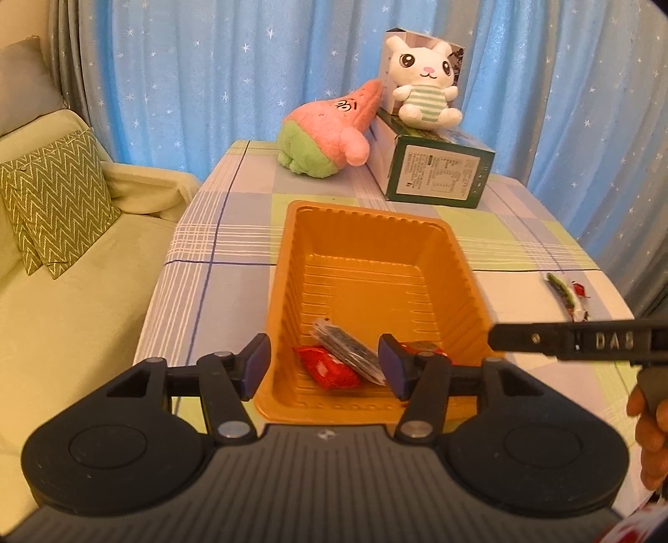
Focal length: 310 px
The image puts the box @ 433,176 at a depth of 525 mm.
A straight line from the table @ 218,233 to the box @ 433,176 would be 380 mm long.
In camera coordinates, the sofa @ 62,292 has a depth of 681 mm.
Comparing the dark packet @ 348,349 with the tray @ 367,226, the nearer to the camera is the dark packet.
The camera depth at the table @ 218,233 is 424 mm.
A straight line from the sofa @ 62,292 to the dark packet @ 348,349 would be 906 mm long.
